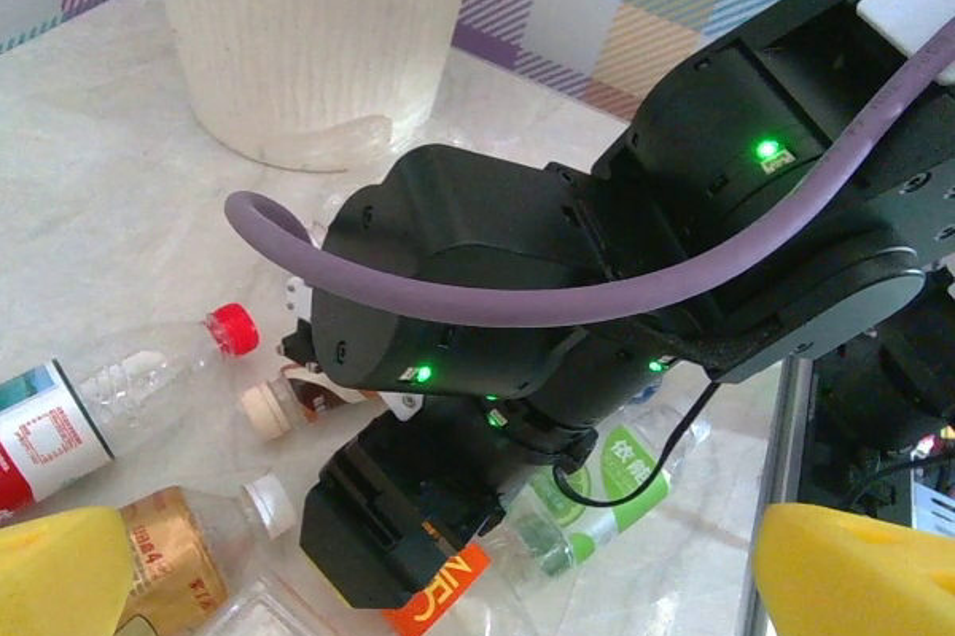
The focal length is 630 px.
If you cut the photo in half but wanted to keep the red-labelled bottle at [16, 447], which half would you throw away, left or right?
right
Which half of a mirrored copy of this photo contains the red-labelled bottle at [16, 447], right or left?
right
